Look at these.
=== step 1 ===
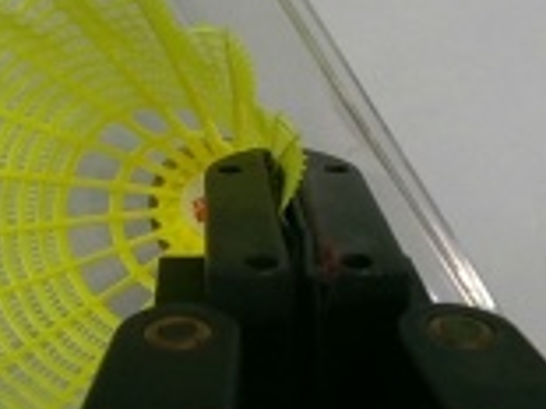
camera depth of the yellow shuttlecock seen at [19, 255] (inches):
6.5
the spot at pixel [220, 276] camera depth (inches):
3.4
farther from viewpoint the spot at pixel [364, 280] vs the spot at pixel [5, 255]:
spot at pixel [5, 255]
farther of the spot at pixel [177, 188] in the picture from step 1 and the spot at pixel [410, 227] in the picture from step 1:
spot at pixel [410, 227] in the picture from step 1
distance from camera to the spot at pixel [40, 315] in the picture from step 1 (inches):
6.5
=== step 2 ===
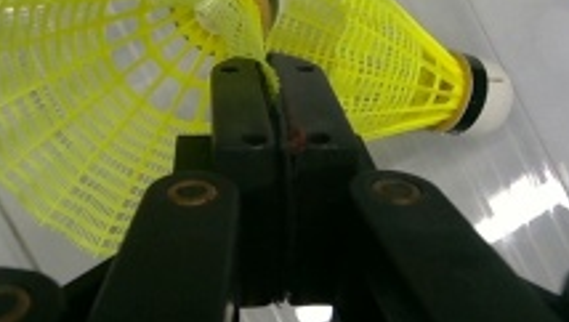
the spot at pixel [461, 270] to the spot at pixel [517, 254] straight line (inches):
6.5
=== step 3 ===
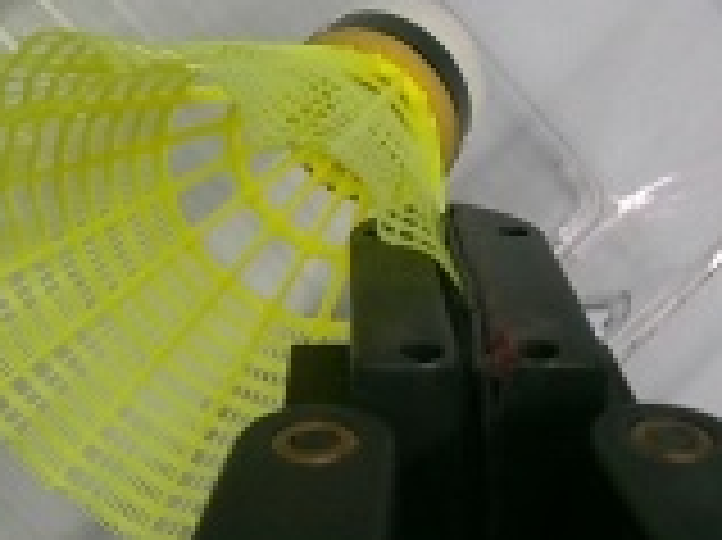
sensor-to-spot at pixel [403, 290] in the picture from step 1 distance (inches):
3.4
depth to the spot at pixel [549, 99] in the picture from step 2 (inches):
8.5
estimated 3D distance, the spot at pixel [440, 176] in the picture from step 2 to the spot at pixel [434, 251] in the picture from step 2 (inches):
5.8
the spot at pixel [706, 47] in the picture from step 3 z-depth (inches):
8.8
